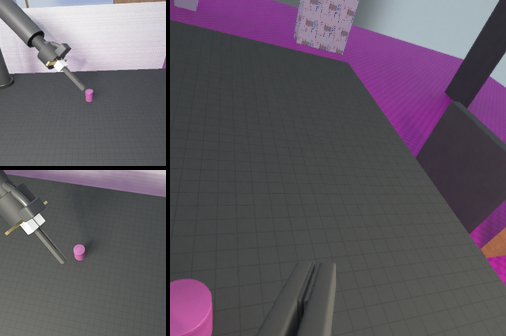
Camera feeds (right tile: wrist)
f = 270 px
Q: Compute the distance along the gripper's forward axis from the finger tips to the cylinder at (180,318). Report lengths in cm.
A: 1.2 cm.
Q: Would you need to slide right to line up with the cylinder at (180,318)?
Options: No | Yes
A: No
